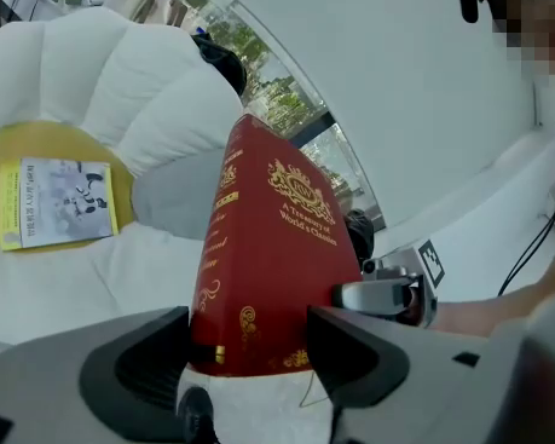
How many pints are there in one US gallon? 8 pints
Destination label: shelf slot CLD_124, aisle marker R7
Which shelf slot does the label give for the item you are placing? The label gives shelf slot CLD_124.
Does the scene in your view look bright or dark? Bright
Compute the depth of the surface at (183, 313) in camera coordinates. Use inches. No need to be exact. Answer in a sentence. The range from the camera to the surface at (183, 313) is 3 inches.
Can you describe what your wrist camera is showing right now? My gripper is holding a thick red book with gold lettering and decoration. Beneath it is a puffy white cushioned surface, where another book with a yellow edge lies on a yellow patch. There is a window with greenery outside, and part of a person's arm shows at the right.
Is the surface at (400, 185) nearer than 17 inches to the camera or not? No
